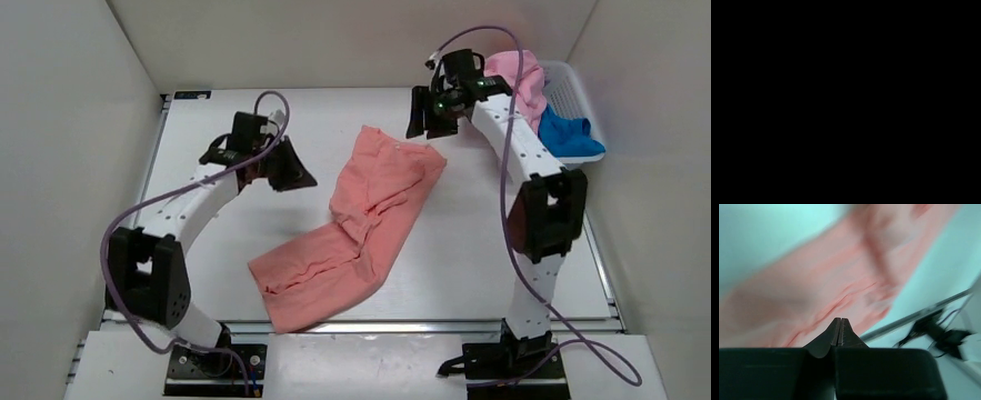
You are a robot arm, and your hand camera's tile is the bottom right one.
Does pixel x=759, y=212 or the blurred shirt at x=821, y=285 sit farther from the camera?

The blurred shirt at x=821, y=285 is further away.

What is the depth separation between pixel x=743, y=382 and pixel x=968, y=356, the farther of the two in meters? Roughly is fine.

Just about 0.38m.

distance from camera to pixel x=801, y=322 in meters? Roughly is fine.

The camera is 0.23m from pixel x=801, y=322.

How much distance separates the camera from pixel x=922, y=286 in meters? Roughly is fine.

Its depth is about 0.39m.

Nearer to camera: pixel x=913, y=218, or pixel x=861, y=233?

Pixel x=861, y=233.

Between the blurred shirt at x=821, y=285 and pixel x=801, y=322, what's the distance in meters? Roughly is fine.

Approximately 0.06m.

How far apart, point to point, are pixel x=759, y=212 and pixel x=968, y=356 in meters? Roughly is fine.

That's roughly 0.53m.

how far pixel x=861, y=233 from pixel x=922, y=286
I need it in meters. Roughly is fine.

Around 0.25m.

